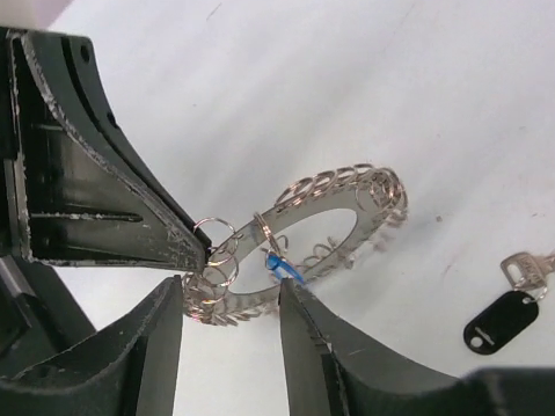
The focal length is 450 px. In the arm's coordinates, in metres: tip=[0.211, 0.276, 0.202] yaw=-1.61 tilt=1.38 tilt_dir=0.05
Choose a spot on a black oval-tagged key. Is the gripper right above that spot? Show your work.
Black oval-tagged key: at (502, 323)
Going straight down, the gripper lands at: (347, 376)
Gap right in the image ≈ 0.097 m
Gap up in the image ≈ 0.023 m
Image right, in the arm's axes = (cos(yaw), sin(yaw)) = (cos(-1.61), sin(-1.61)) = (-0.039, -0.999)
Image up, in the arm's axes = (-sin(yaw), cos(yaw)) = (0.999, -0.039)
Move = gap right × image right + gap up × image up = 0.097 × (-0.039, -0.999) + 0.023 × (0.999, -0.039) = (0.019, -0.098) m
Goal = tip + move = (0.211, 0.276) + (0.019, -0.098) = (0.230, 0.178) m
Length of the move = √(0.019² + (-0.098)²) = 0.100 m
Lined up (within 0.02 m)? 0.100 ≥ 0.02, so no
